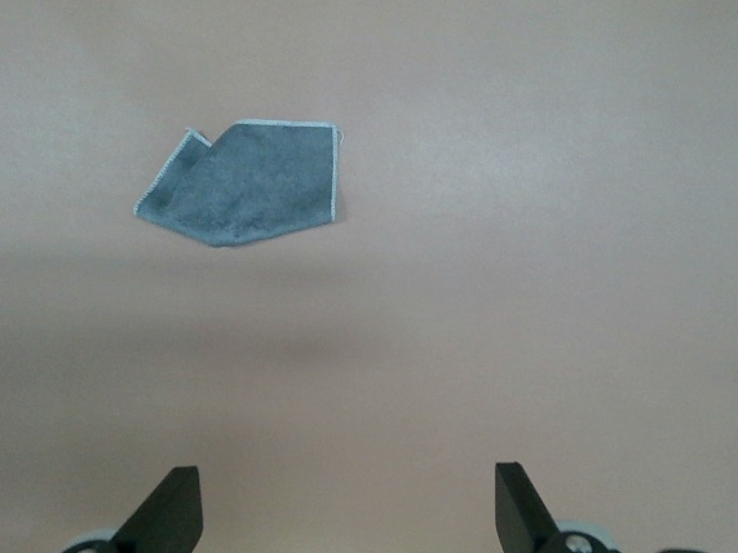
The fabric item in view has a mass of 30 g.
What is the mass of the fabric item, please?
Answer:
30 g
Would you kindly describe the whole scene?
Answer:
A folded blue-grey cloth with pale stitched edges lies on a plain beige surface, towards the upper left. Two dark gripper fingers reach in from the bottom edge, one on each side. The rest of the surface is empty, with soft reflections and faint shadows.
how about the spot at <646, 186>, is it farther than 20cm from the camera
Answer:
Yes.
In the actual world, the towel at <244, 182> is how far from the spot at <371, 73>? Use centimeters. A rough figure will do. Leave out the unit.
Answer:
20
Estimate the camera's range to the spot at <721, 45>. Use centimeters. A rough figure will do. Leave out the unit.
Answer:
57
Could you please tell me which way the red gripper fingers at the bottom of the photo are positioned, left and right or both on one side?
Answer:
One left, one right, but they're black, not red.
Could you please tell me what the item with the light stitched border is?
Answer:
It is a small folded cloth.
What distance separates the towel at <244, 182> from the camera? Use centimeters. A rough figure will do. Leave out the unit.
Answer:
60
